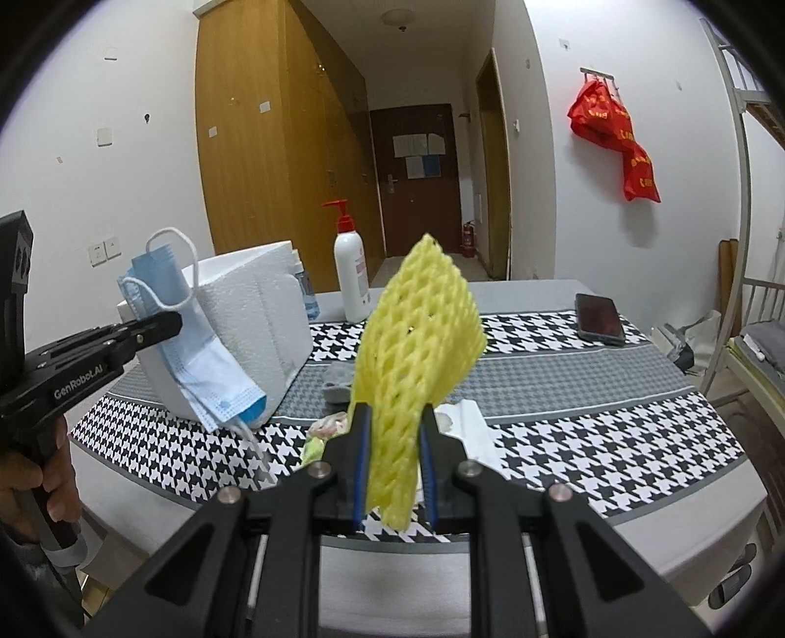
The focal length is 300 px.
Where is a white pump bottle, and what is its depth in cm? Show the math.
Location: (351, 271)
Endpoints: (335, 263), (365, 258)
Apparent size = √((365 − 335)² + (263 − 258)²) = 30 px
Real size ≈ 4.9 cm
Depth = focal length × real size / apparent size = 300 × 4.9 / 30 = 49.0 cm
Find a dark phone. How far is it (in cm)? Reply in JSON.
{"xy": [598, 318], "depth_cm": 39.0}
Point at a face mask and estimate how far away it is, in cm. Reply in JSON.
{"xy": [196, 352], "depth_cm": 18.8}
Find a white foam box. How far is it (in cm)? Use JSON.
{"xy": [254, 318], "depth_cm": 27.8}
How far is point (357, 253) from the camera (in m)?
0.456
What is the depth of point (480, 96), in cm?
202.0
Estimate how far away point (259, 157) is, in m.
1.261
